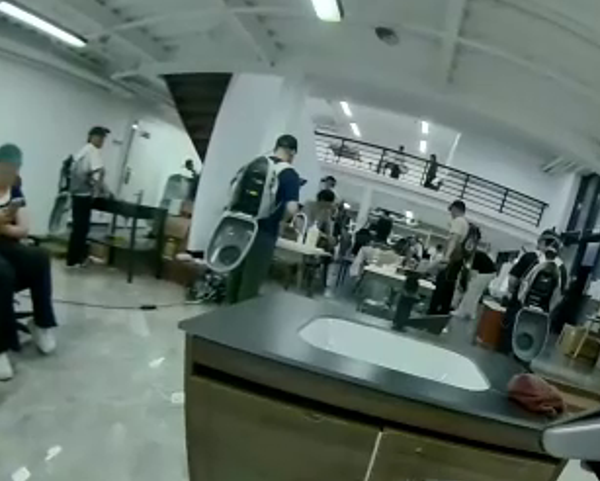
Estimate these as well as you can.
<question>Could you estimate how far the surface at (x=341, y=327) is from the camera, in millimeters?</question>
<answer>734</answer>
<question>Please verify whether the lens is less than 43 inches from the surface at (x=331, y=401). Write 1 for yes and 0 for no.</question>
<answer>1</answer>
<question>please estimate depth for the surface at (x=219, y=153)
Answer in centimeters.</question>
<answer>376.4</answer>
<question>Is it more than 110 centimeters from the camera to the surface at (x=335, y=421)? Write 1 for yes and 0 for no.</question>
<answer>0</answer>
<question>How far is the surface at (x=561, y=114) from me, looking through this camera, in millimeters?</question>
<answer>2222</answer>
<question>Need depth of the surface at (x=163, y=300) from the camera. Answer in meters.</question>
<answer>3.042</answer>
